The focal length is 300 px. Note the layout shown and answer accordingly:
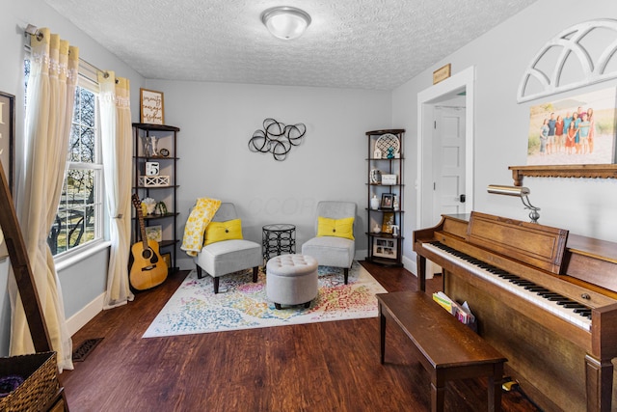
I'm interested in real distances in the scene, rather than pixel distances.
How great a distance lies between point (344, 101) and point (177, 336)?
3.50 metres

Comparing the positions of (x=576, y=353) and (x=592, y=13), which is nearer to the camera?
(x=576, y=353)

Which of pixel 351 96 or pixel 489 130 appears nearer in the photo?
pixel 489 130

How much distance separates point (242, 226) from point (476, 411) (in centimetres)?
326

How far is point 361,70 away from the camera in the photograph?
357 cm

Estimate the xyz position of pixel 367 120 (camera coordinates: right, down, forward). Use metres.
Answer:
(0.86, -1.24, 4.40)

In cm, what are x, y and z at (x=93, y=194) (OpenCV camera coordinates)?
(-205, -11, 291)

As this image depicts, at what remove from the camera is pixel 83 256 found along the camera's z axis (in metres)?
2.57

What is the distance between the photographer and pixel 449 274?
8.17 ft

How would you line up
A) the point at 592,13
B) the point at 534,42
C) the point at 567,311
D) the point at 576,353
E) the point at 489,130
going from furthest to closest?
1. the point at 489,130
2. the point at 534,42
3. the point at 592,13
4. the point at 576,353
5. the point at 567,311

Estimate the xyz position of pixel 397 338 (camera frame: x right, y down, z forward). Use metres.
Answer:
(0.69, 1.02, 2.36)

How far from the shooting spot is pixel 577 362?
1455 millimetres

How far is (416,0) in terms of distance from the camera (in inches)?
83.7

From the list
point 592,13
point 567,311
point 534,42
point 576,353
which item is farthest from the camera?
point 534,42

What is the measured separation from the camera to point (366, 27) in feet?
8.23

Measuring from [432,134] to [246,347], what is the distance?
3089 millimetres

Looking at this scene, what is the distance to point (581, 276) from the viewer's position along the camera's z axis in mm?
1343

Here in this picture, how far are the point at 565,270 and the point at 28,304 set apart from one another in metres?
2.65

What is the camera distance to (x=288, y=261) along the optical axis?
302 cm

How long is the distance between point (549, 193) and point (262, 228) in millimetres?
3050

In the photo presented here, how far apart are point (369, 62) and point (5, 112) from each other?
120 inches

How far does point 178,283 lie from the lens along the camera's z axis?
3.58 meters

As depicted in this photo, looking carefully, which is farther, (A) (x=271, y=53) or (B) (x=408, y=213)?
(B) (x=408, y=213)
